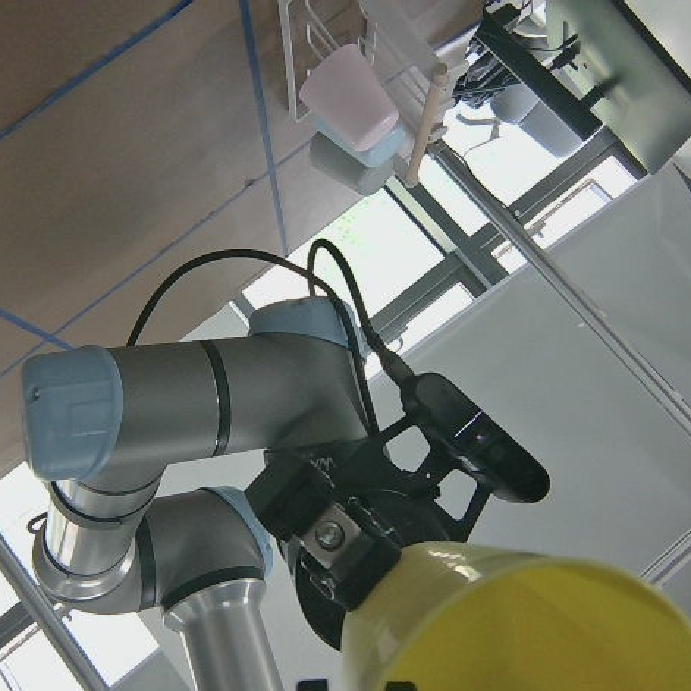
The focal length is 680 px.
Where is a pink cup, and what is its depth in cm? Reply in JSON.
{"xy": [344, 91], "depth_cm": 66.5}
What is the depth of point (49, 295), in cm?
85.0
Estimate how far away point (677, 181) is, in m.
2.79
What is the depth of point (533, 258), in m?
1.35
